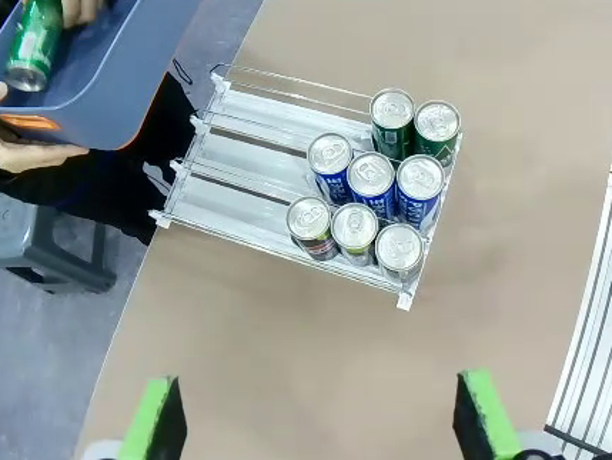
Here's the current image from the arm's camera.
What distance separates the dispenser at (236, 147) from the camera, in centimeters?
74.0 centimeters
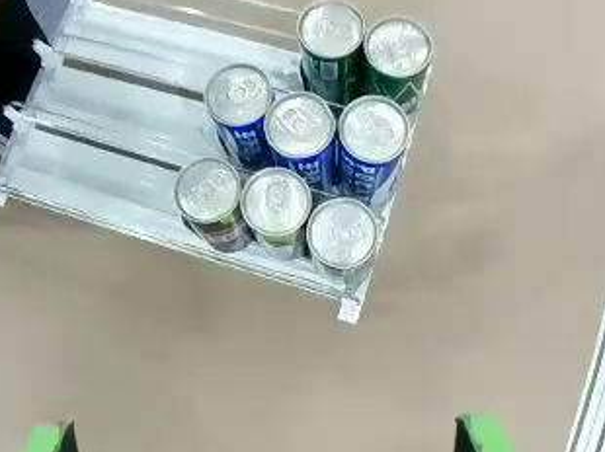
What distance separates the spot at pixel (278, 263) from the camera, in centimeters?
61.6 centimeters
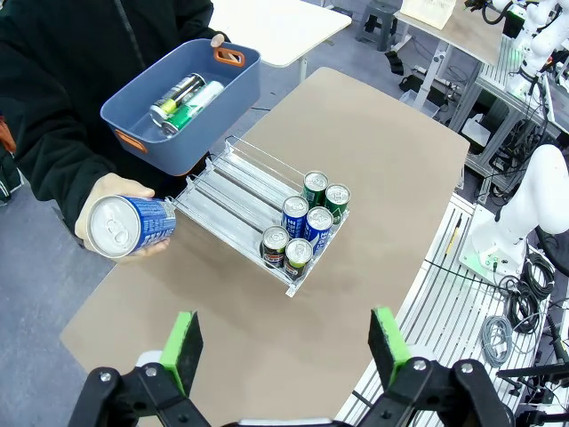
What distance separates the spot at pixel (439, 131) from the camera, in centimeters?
95.4 centimeters
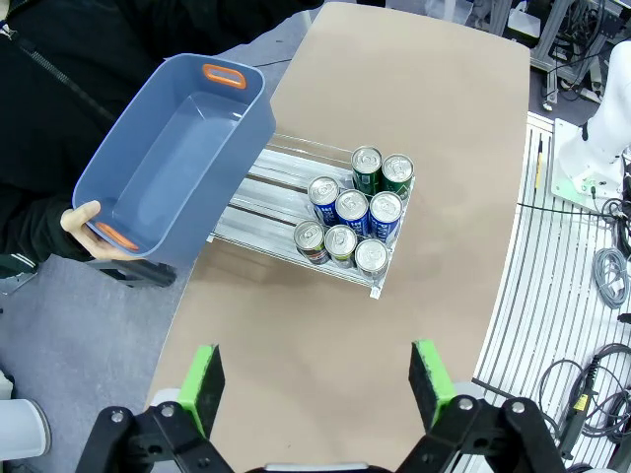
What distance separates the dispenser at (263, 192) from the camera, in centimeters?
73.1 centimeters
